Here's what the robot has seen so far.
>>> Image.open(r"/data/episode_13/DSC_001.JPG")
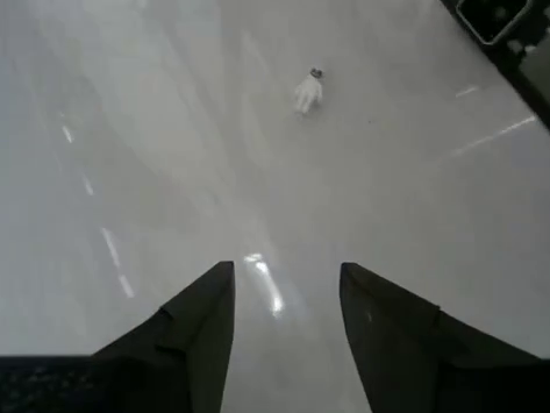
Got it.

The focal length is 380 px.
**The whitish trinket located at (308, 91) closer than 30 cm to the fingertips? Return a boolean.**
True

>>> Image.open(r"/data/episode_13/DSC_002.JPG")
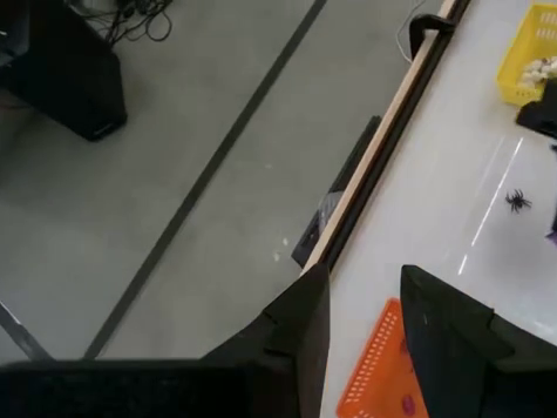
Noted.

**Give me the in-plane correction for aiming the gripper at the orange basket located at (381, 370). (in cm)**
Right 5.3 cm, down 29.7 cm

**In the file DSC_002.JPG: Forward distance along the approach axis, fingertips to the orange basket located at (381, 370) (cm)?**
~29.3 cm

